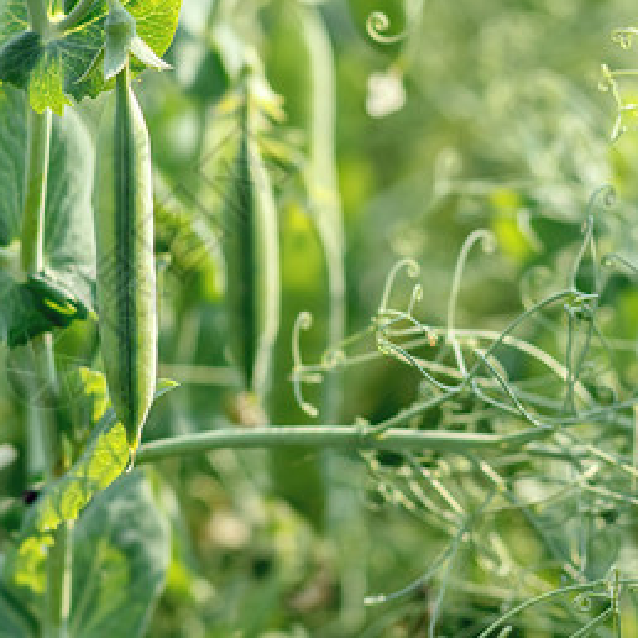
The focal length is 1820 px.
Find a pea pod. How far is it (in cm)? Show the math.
Position in the image: (124, 260)
Endpoints: (119, 72), (129, 443)
Span in the image = sqrt((129 - 119)**2 + (443 - 72)**2) = 371 px
Physical span ~ 6.8 cm
Distance = focal length * physical span / span in the image = 1820 * 6.8 / 371 = 33.4 cm
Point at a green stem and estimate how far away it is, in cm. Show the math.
Position in the image: (335, 441)
Endpoints: (137, 456), (552, 431)
Span in the image = sqrt((552 - 137)**2 + (456 - 431)**2) = 416 px
Physical span ~ 8.7 cm
Distance = focal length * physical span / span in the image = 1820 * 8.7 / 416 = 38.1 cm
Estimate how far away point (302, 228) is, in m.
0.504
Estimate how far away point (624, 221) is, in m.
0.505
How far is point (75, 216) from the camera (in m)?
0.402
